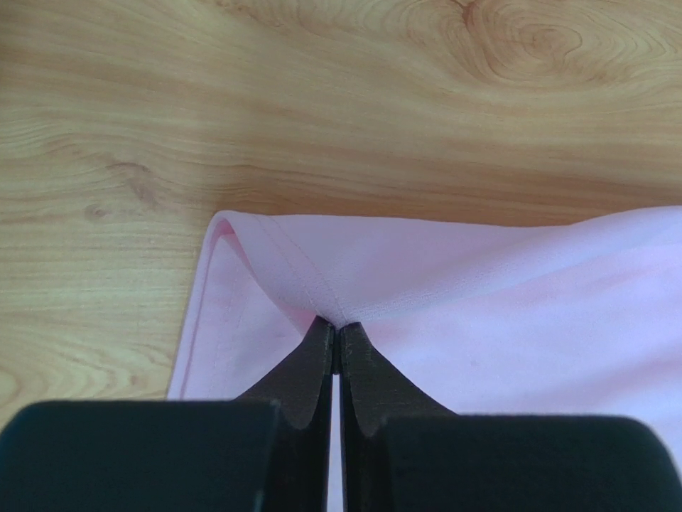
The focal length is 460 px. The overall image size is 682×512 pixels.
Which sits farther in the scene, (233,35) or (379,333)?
(379,333)

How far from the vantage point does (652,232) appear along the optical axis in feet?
0.78

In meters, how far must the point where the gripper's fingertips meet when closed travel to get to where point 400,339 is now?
0.09

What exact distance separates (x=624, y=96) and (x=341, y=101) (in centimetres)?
14.8

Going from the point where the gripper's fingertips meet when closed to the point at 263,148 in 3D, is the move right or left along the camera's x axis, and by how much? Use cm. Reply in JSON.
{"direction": "left", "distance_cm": 3.1}

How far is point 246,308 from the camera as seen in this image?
204 mm

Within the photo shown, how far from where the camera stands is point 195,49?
0.583ft

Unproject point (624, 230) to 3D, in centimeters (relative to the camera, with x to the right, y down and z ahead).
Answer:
(14.3, -1.3, 23.2)

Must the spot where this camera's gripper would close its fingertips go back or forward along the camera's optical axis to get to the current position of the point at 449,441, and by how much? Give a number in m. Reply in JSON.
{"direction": "back", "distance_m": 0.117}

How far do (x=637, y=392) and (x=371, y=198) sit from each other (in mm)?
204

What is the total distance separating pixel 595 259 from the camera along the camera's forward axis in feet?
0.79

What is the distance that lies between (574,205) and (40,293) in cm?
25.1

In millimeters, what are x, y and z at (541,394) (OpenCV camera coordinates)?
(112, 77, 255)

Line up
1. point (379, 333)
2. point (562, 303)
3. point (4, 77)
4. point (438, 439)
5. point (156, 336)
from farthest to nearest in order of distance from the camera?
point (562, 303), point (379, 333), point (156, 336), point (4, 77), point (438, 439)

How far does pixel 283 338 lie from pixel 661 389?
0.765 feet

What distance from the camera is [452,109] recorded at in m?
0.21

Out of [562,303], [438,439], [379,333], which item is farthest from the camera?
[562,303]

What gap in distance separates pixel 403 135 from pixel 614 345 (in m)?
0.17

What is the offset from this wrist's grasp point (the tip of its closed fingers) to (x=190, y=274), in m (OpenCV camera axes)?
(-0.063, -0.012, 0.047)

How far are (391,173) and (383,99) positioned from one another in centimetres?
3.2

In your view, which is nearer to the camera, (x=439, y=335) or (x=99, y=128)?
(x=99, y=128)

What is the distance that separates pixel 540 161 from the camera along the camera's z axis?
227mm

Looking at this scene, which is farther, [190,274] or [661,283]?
[661,283]

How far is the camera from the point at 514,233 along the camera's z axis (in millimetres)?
228

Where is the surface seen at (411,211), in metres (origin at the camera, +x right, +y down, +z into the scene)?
(0.033, -0.021, 0.216)

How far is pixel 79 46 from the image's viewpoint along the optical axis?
16.7 cm

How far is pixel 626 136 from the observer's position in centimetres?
23.7
